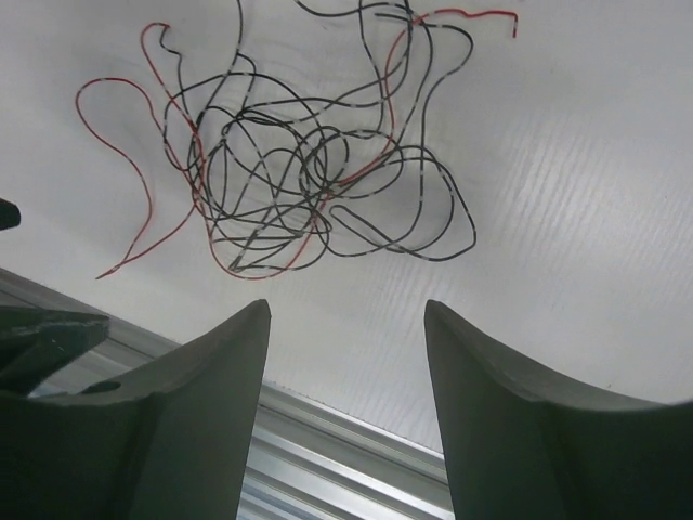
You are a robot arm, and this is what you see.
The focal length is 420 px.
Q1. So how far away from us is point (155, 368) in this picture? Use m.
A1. 0.086 m

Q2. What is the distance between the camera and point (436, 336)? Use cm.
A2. 12.8 cm

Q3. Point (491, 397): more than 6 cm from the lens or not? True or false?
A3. true

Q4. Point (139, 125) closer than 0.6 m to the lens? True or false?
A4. true

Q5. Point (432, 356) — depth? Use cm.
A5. 13.4 cm

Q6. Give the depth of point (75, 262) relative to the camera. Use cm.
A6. 31.6 cm

